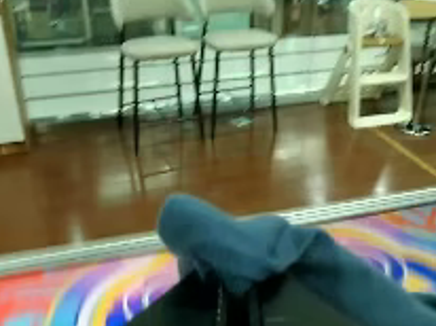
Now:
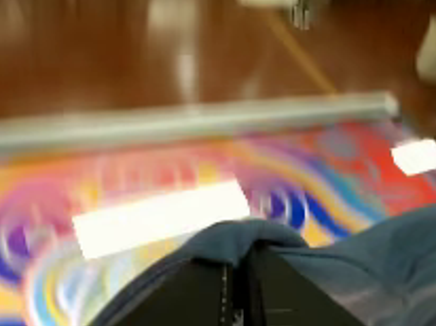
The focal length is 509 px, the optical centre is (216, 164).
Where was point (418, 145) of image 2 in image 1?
out of view
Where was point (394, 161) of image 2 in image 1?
out of view
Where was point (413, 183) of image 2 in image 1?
out of view
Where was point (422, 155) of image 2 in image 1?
out of view
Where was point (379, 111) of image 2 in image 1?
out of view
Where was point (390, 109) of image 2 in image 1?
out of view
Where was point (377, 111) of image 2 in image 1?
out of view
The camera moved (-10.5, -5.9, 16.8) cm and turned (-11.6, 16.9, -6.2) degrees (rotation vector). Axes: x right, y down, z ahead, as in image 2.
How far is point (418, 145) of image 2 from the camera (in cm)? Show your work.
Same point in image 1: out of view, so can't triangulate
Depth ≈ 127.1 cm
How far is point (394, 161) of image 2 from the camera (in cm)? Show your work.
Same point in image 1: out of view, so can't triangulate
Depth ≈ 118.8 cm
